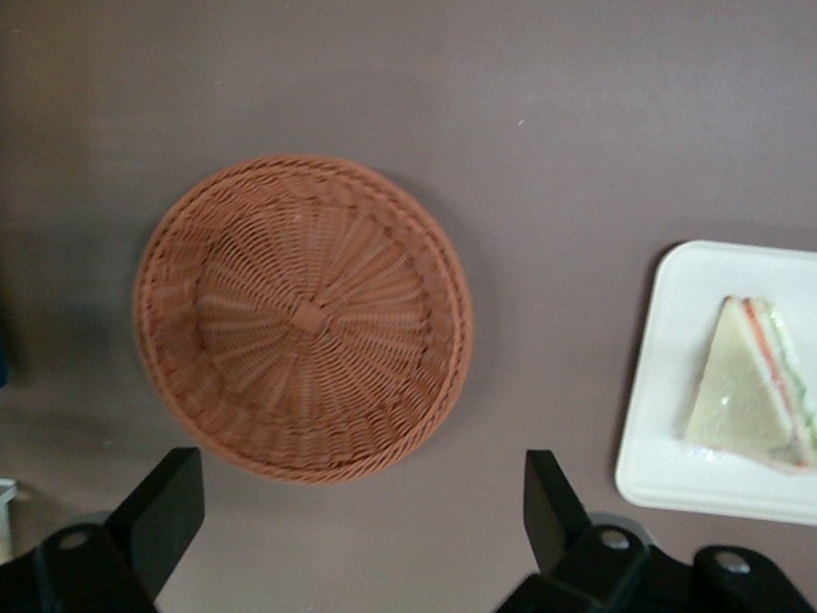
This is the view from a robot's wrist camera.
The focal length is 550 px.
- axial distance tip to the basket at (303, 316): 13.5 inches
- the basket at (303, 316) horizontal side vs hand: left
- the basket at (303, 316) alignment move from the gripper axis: left by 3.3 inches, then down by 1.5 inches
